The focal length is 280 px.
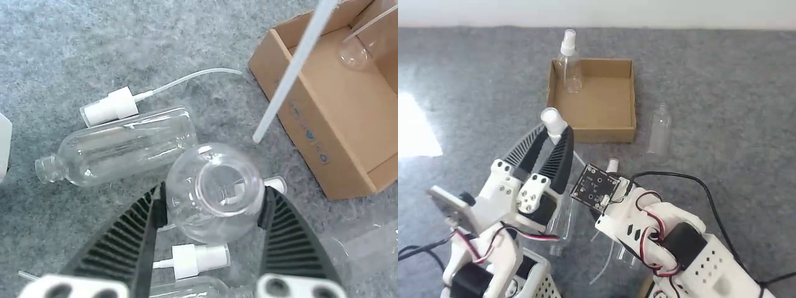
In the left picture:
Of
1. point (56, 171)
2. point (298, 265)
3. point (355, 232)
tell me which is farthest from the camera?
point (355, 232)

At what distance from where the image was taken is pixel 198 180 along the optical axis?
0.414 ft

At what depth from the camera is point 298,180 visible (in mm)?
260

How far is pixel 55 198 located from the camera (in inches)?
8.45

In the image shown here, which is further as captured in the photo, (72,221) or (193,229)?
(72,221)

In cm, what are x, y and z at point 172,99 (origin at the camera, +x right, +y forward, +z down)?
(-3.0, 25.9, -4.7)

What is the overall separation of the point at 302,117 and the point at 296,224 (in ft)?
0.526

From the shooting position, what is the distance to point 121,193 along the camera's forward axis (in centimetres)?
22.5

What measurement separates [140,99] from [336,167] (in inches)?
7.05

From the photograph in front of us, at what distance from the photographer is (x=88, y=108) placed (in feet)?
0.746

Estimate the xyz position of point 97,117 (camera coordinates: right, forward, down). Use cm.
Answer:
(-8.8, 22.9, -2.6)

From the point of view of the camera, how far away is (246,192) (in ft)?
0.414

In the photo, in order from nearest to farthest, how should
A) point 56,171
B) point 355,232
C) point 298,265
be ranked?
point 298,265
point 56,171
point 355,232

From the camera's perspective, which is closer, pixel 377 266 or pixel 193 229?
pixel 193 229

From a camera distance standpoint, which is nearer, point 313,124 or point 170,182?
point 170,182

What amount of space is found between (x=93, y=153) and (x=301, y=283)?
181 millimetres

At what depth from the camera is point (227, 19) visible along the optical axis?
0.979 feet

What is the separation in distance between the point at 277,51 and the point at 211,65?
0.067m

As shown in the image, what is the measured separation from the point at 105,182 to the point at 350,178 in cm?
19.5

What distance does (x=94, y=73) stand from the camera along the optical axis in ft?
0.819

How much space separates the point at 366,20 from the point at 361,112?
0.102 meters

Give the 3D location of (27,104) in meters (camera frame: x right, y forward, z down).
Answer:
(-0.145, 0.230, -0.037)

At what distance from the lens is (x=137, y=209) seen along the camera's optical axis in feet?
0.376
